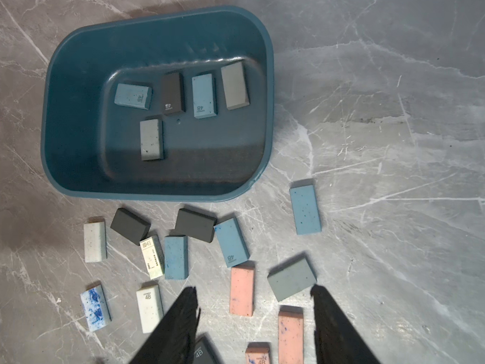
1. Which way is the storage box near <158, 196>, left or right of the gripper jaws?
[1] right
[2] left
2
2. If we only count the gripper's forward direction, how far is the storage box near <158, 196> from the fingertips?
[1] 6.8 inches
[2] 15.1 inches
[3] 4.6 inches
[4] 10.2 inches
3
